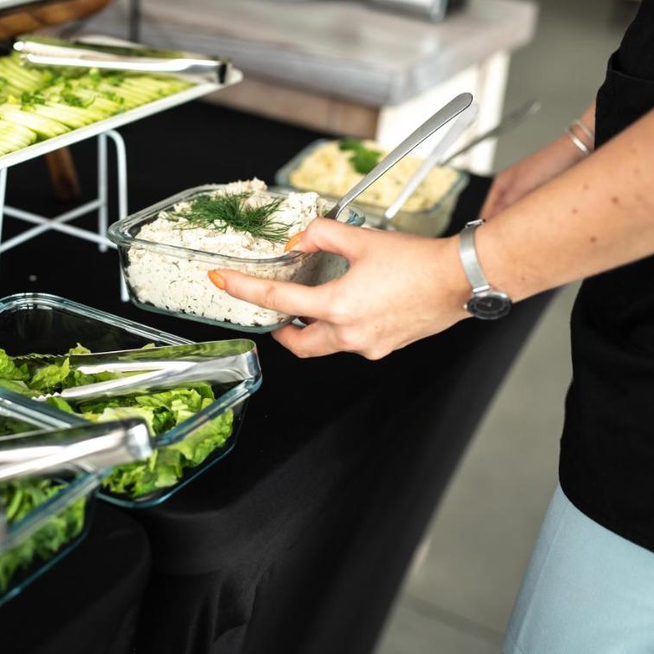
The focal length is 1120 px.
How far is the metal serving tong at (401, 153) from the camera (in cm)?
111.7
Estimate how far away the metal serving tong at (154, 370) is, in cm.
96.1
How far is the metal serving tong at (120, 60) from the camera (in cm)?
141.0
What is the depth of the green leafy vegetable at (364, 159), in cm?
161.6
